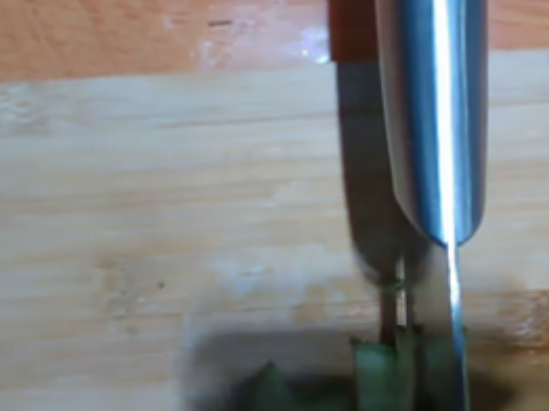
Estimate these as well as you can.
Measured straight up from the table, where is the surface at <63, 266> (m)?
roughly 0.016 m
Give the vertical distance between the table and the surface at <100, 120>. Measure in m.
roughly 0.016 m
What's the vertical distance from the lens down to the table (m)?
roughly 0.305 m
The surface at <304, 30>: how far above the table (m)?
roughly 0.000 m
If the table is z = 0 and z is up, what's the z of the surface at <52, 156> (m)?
roughly 0.016 m
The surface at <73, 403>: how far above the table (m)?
roughly 0.016 m
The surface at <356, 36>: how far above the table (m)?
roughly 0.000 m
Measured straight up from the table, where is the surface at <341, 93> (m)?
roughly 0.016 m
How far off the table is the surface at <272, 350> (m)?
roughly 0.016 m
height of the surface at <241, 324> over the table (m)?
roughly 0.017 m
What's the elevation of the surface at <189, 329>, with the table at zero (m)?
roughly 0.017 m
